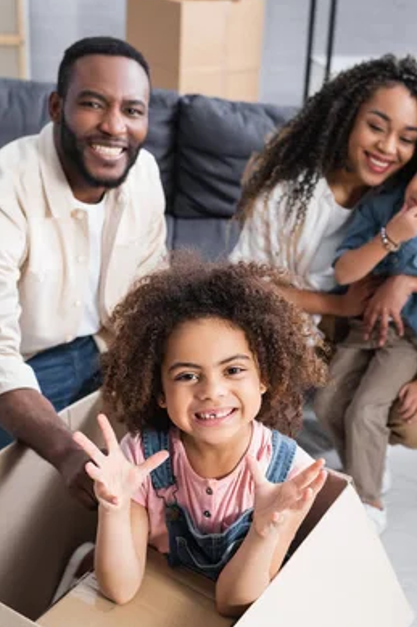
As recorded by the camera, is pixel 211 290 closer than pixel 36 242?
Yes

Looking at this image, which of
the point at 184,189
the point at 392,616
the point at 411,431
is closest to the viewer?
the point at 392,616

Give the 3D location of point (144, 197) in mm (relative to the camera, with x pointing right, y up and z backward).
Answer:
(-132, 238, -1825)

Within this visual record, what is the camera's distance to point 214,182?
2752mm

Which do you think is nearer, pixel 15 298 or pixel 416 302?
pixel 15 298

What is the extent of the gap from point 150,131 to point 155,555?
168 cm

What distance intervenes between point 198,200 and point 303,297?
1.03 m

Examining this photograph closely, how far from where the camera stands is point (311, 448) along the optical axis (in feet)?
7.39

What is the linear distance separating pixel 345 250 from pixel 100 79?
2.02 ft

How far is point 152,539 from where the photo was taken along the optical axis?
1316 millimetres

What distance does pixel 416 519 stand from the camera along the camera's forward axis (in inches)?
79.6

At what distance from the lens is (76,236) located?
65.8 inches

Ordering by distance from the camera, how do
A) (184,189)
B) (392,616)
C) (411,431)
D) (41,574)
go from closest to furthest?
(392,616), (41,574), (411,431), (184,189)

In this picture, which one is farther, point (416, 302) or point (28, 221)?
point (416, 302)

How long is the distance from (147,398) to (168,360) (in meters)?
0.10

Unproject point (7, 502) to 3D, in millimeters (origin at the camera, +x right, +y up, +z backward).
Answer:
(-287, -269, -1265)

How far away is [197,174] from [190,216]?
0.45 feet

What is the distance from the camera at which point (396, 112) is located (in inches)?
67.4

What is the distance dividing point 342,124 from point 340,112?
27mm

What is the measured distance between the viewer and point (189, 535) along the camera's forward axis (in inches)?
50.8

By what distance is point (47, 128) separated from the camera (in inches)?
67.2

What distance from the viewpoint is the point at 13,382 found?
4.63 ft

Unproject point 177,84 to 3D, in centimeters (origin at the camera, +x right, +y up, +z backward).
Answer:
(-13, 99, -386)
